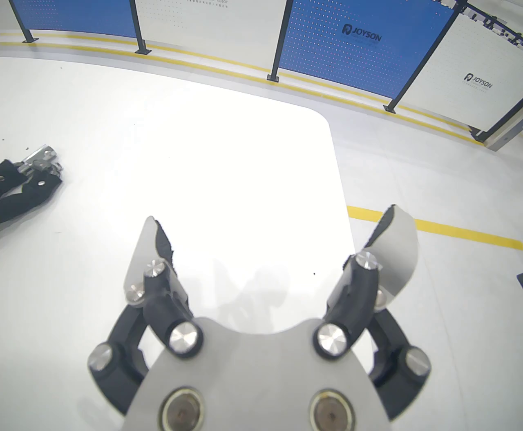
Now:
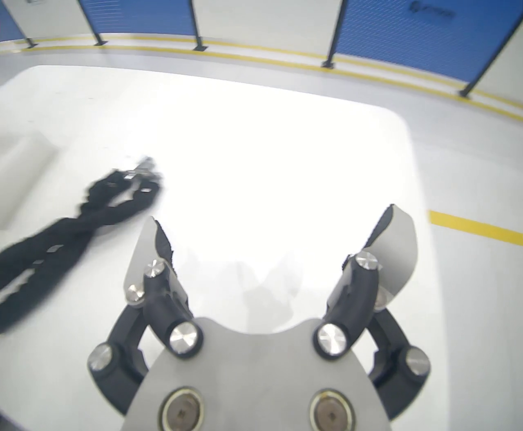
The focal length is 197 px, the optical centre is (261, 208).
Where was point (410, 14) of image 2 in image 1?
[343, 35]
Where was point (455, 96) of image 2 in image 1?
[382, 111]
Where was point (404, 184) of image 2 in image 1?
[326, 174]
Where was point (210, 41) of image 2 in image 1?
[154, 45]
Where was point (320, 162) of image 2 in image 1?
[247, 154]
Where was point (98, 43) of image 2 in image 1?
[27, 40]
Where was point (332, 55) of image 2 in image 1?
[277, 69]
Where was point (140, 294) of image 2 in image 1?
on the gripper
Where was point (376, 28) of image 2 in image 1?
[314, 47]
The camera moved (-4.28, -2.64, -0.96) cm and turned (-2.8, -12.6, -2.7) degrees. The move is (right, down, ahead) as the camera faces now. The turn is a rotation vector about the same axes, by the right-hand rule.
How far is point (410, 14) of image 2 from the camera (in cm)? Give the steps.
Match in image 1: (343, 35)
Lens distortion: too large to triangulate
Estimated depth ~ 141.6 cm
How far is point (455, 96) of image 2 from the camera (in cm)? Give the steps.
Match in image 1: (382, 111)
Lens distortion: too large to triangulate
Estimated depth ~ 170.7 cm
